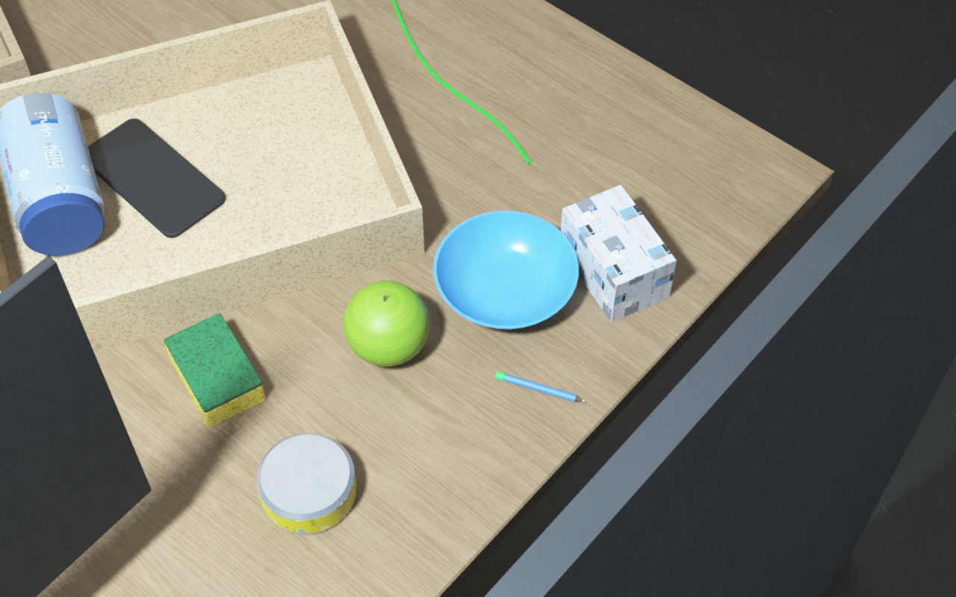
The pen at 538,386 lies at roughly 1.3 meters from the camera.
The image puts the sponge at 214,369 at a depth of 1.3 meters.
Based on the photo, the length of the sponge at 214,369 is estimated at 0.1 meters.
